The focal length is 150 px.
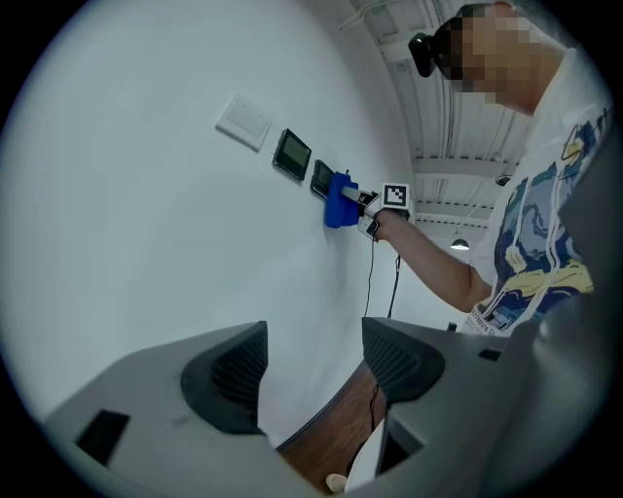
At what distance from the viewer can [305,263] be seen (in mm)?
365

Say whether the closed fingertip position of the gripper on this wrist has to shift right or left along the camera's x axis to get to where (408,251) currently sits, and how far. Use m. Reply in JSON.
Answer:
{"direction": "right", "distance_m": 0.215}

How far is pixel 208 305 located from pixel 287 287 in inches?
6.70

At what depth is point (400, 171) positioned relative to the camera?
3.848 ft

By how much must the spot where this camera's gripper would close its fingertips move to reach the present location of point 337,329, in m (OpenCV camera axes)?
(0.095, 0.279, 0.446)

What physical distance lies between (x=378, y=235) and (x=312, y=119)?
1.158ft

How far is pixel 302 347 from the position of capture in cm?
39.7

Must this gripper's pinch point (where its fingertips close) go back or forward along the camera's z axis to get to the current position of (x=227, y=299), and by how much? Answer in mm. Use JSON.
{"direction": "forward", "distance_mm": 117}

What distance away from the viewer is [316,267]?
0.403 metres

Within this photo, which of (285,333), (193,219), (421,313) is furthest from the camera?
(421,313)

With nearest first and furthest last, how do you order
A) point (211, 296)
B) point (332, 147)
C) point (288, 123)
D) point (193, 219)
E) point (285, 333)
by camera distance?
point (193, 219) → point (211, 296) → point (288, 123) → point (285, 333) → point (332, 147)

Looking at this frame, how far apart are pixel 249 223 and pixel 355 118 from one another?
620 mm

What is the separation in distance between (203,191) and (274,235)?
0.495 ft

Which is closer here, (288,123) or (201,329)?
(201,329)

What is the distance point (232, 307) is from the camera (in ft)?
0.769

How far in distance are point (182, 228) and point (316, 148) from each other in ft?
1.160

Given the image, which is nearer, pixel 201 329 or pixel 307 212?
pixel 201 329

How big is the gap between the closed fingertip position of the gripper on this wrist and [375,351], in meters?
0.048

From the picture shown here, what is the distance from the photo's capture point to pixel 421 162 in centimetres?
156.9

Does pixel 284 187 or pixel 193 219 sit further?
pixel 284 187

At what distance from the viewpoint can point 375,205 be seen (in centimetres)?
33.3

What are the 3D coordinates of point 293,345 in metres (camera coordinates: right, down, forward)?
(-0.053, 0.275, 0.369)

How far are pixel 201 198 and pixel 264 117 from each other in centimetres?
19.1

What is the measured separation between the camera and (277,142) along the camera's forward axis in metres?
0.257

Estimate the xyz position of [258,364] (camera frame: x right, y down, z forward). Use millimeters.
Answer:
(-31, 67, 69)

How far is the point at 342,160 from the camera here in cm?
43.8

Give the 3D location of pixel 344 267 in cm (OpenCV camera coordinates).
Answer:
(11.4, 7.0, 51.9)
